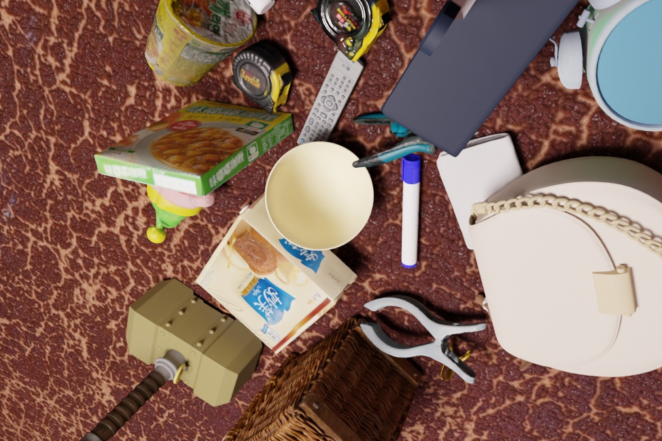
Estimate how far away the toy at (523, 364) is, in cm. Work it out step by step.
Edge pixels: (476, 293), (527, 368)
Physical span across the line of sight ≈ 10.5 cm
Apparent span = √((527 - 476)² + (368 - 293)²) = 91 px
Focal length ≈ 620 px
Distance = focal length · physical span / apparent span = 620 · 10.5 / 91 = 71.5 cm
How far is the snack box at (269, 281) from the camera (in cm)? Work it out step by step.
Edge pixels: (225, 234), (323, 315)
Physical span across the line of sight ≈ 16.4 cm
Apparent span = √((323 - 225)² + (315 - 234)²) = 127 px
Distance = focal length · physical span / apparent span = 620 · 16.4 / 127 = 80.1 cm
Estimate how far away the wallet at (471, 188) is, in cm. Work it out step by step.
Edge pixels: (438, 155), (473, 248)
Physical span across the line of sight ≈ 10.4 cm
Apparent span = √((473 - 438)² + (248 - 155)²) = 99 px
Distance = focal length · physical span / apparent span = 620 · 10.4 / 99 = 65.1 cm
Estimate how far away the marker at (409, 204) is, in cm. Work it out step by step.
Edge pixels: (411, 154), (408, 268)
Physical span across the line of sight ≈ 13.0 cm
Apparent span = √((411 - 408)² + (268 - 154)²) = 114 px
Distance = focal length · physical span / apparent span = 620 · 13.0 / 114 = 70.7 cm
